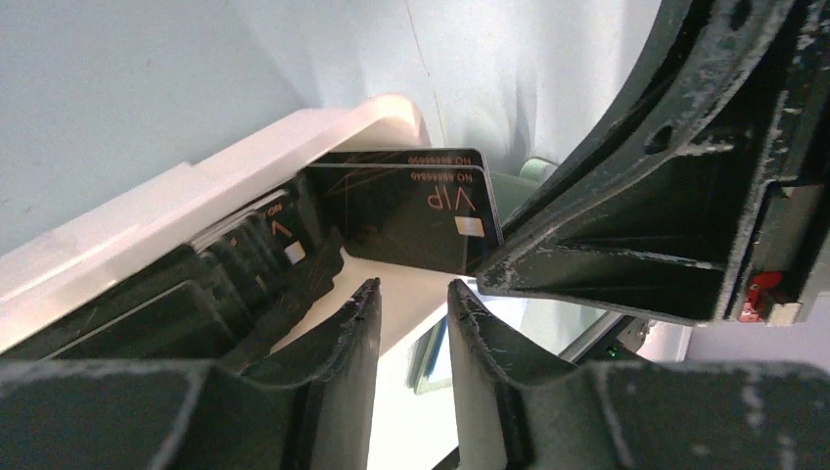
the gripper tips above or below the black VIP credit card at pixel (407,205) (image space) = below
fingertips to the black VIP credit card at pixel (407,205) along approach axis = 3.4 centimeters
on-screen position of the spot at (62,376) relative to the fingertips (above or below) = below
